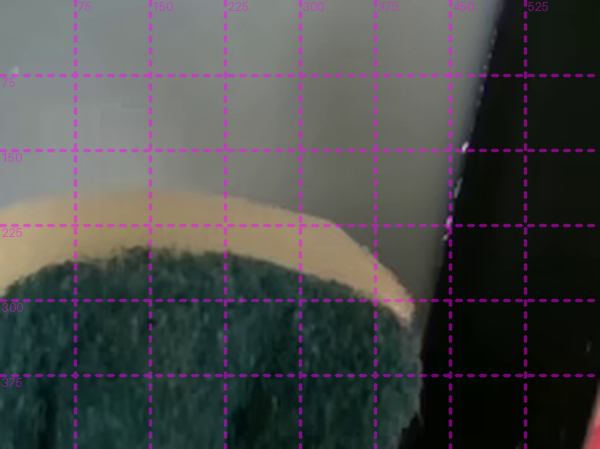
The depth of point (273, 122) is 15 cm.
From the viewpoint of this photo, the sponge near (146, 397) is 7 cm away.
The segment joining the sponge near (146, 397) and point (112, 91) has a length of 8 cm.
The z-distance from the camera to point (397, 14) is 16 cm.
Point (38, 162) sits 14 cm from the camera.
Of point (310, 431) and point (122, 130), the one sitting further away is point (122, 130).
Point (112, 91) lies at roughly 14 cm from the camera.
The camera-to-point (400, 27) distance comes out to 16 cm.
